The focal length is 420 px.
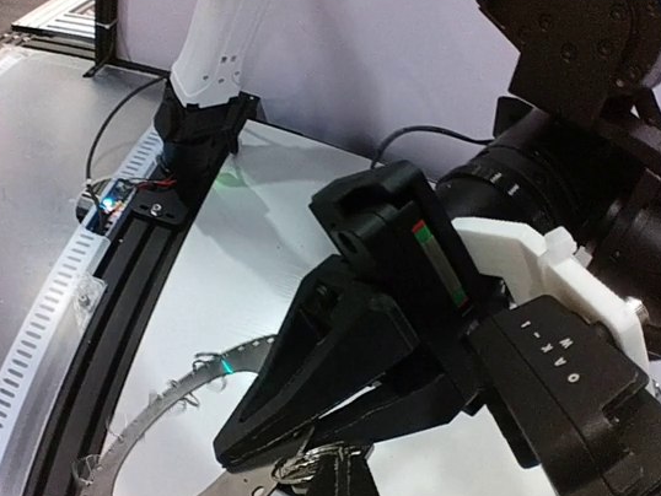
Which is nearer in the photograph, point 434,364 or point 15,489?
point 434,364

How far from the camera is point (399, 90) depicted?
0.602 metres

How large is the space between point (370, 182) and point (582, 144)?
0.097 m

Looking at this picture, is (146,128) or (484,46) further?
(146,128)

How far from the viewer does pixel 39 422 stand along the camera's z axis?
11.77 inches

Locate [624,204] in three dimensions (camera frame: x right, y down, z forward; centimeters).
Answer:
(11.3, -1.7, 13.4)

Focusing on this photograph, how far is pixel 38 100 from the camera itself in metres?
0.527

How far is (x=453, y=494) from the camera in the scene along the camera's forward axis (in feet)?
1.239

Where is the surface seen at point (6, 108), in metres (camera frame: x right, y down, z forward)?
(-0.505, -0.219, 0.498)

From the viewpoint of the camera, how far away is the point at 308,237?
0.529 meters

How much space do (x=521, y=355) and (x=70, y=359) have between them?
0.408 meters

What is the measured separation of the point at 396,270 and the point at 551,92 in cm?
8.5

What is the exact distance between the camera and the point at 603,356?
0.182ft

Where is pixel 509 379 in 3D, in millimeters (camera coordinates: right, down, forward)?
(31, 23, 66)

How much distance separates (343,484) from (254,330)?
0.365 m

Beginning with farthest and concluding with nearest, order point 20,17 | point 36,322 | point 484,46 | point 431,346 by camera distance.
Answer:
point 20,17
point 484,46
point 36,322
point 431,346

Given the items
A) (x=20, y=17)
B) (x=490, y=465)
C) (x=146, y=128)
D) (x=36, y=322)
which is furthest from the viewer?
(x=20, y=17)

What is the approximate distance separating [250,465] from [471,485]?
371 millimetres

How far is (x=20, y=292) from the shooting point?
1.188ft

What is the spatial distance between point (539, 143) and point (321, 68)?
0.515 m

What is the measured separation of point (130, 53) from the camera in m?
0.622

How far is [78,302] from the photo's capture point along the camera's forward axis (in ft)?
1.248

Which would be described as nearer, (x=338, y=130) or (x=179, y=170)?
(x=179, y=170)
